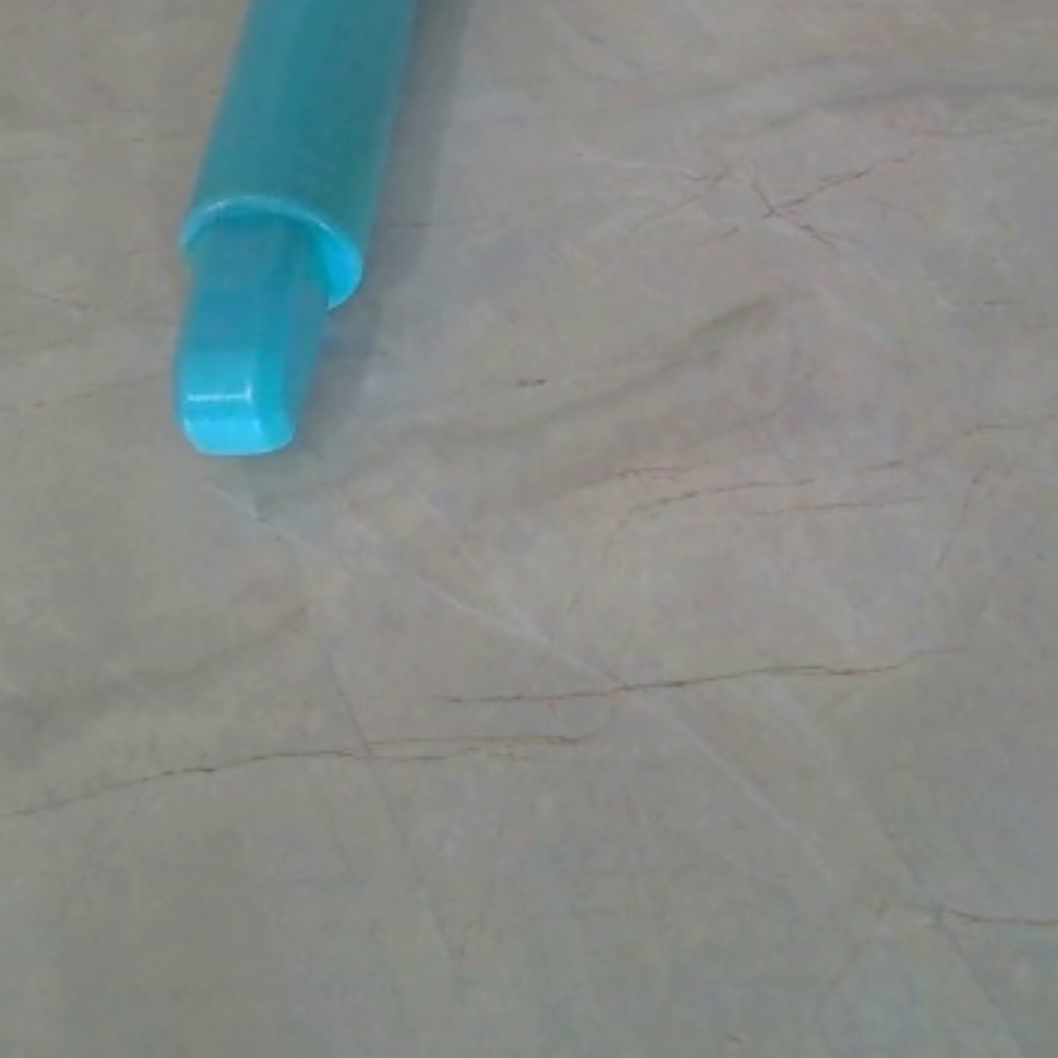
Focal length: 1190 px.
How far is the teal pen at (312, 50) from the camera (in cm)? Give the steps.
Physical size ≈ 3.1 cm
Edges: (243, 33), (404, 73)
Size in pixels = √((404 - 243)² + (73 - 33)²) = 166 px
Depth = focal length · physical size / size in pixels = 1190 · 3.1 / 166 = 22.2 cm
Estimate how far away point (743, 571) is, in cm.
17.8
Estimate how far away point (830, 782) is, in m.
0.158
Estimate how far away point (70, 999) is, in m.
0.150
